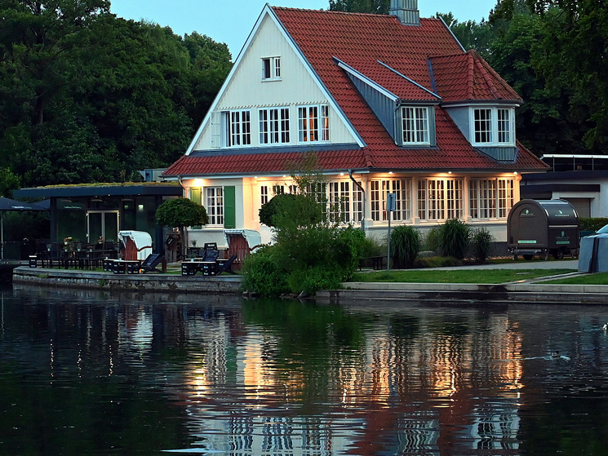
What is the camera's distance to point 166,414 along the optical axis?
17.5 metres

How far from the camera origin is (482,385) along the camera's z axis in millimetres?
19716

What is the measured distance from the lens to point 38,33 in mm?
65109

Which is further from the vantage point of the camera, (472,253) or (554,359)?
(472,253)

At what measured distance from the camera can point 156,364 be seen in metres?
23.4

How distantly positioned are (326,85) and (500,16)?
988 cm

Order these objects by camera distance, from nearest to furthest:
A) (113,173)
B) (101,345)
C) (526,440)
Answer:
(526,440)
(101,345)
(113,173)

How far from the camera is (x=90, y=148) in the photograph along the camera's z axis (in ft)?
207

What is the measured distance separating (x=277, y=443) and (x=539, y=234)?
33.9 m

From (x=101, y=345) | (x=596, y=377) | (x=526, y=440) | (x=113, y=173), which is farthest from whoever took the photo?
(x=113, y=173)

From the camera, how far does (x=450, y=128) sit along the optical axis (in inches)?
2052

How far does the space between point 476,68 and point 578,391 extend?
3502cm

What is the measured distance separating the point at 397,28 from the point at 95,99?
1692 centimetres

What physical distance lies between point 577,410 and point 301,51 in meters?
34.8

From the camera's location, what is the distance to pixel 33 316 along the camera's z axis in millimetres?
35119

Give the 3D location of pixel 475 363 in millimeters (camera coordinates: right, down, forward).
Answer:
(2752, 2178, 22347)

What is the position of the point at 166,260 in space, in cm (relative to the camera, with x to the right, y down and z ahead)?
(-493, 117, 4873)

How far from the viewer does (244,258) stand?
4479 cm

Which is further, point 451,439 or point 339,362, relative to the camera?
point 339,362

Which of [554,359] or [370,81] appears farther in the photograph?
[370,81]

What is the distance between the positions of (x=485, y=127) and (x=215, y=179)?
1050cm

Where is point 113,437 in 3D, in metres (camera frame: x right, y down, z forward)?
(-2.20, 2.41, 15.70)

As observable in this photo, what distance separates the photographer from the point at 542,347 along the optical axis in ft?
80.4
